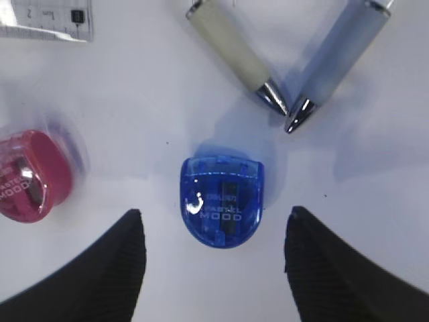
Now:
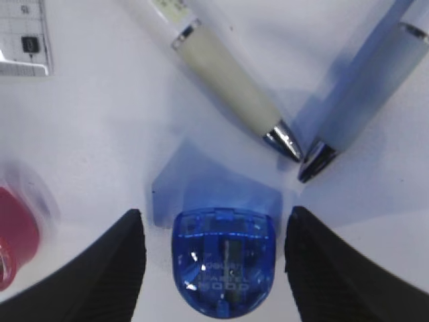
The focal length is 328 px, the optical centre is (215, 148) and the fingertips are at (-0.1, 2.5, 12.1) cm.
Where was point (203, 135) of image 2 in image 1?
[209, 93]
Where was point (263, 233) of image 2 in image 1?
[254, 175]
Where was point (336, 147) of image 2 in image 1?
[315, 102]
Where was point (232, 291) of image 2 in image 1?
[228, 222]
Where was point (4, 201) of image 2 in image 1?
[46, 143]
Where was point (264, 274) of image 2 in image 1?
[255, 208]
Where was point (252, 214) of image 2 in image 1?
[246, 159]
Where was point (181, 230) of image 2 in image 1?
[187, 170]
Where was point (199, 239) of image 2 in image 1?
[202, 177]
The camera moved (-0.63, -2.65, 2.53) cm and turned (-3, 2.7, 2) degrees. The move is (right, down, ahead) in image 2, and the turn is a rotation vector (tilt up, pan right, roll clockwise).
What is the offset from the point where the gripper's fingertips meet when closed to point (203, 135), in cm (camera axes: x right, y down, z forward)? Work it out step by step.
Same point in image 1: (209, 93)
Lens distortion: small
Corrected for the turn = (209, 93) rotated by (3, -2.7, -2) degrees = (191, 76)
Shift in y = 76 - 135 = -59 px
Pixels from centre = 76 - 148 = -72 px
Depth = (focal length * move down - pixels from centre * move ahead) / shift = (328 * (-2.65) - (-72) * 2.53) / (-59) = (-869.2 - (-182.16)) / (-59) = -687.04 / (-59) = 11.6 cm
Right of the camera = (x - centre x) * depth / focal length = (203 - 215) * 11.6 / 328 = -0.4 cm
Down from the camera = (y - centre y) * depth / focal length = (135 - 148) * 11.6 / 328 = -0.5 cm
Offset = (right, down, depth) - fingertips = (-0.4, -0.5, 11.6) - (-0.1, 2.5, 12.1) = (-0.3, -3.0, -0.5) cm
Between the fingers? no
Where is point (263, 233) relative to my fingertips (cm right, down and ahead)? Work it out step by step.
Same point in image 1: (254, 175)
Lens distortion: small
Corrected for the turn = (254, 175) rotated by (3, -2.7, -2) degrees = (239, 157)
Shift in y = 157 - 233 = -76 px
Pixels from centre = 157 - 148 = 9 px
Depth = (focal length * move down - pixels from centre * move ahead) / shift = (328 * (-2.65) - 9 * 2.53) / (-76) = (-869.2 - 22.77) / (-76) = -891.97 / (-76) = 11.7 cm
Right of the camera = (x - centre x) * depth / focal length = (263 - 215) * 11.7 / 328 = 1.7 cm
Down from the camera = (y - centre y) * depth / focal length = (233 - 148) * 11.7 / 328 = 3.0 cm
Offset = (right, down, depth) - fingertips = (1.7, 3.0, 11.7) - (-0.1, 2.5, 12.1) = (1.8, 0.5, -0.4) cm
Between the fingers? yes
